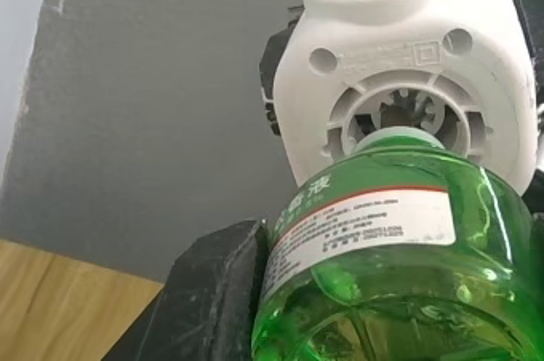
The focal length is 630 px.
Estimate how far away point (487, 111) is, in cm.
12.5
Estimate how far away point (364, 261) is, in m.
0.079
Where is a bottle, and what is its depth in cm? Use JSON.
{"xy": [408, 349], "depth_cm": 8.5}
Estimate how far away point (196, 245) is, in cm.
8.4
